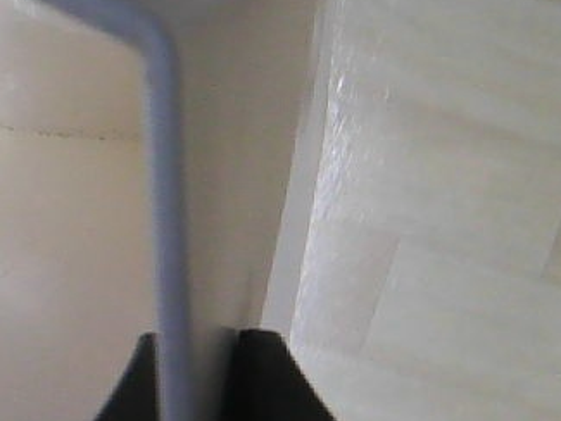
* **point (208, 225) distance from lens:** 8.1 centimetres
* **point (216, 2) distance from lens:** 34.6 centimetres
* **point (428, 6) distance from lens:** 79.3 centimetres
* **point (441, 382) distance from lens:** 86.0 centimetres
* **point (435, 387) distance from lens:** 86.0 centimetres
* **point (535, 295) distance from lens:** 85.6 centimetres
